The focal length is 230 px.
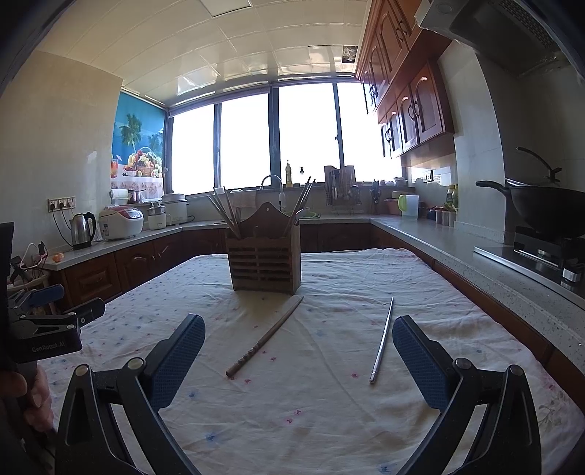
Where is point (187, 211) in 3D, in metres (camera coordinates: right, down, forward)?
(-1.186, -0.426, 2.201)

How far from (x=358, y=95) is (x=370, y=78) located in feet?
1.815

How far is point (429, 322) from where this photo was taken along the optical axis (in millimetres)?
292

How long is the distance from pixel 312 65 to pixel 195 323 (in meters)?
2.470

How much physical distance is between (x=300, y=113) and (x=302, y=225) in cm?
136.7

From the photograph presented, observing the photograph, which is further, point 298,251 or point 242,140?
point 242,140

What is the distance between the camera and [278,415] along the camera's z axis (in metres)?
0.166

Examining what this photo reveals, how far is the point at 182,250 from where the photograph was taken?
164.7 centimetres

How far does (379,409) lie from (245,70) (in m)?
2.576

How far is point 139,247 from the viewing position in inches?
45.65

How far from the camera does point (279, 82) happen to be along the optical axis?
76.66 inches

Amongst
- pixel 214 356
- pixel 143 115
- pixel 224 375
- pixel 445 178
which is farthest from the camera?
pixel 143 115

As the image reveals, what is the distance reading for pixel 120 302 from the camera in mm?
391

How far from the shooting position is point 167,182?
7.495 feet

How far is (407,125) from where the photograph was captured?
1.206 metres

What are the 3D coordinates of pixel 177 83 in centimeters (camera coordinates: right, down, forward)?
(-126.1, -176.2, 162.1)

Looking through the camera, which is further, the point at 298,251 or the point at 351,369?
the point at 298,251

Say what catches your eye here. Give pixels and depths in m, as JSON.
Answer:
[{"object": "holder", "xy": [264, 264], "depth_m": 0.456}, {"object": "flowered cloth", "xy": [329, 413], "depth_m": 0.166}]
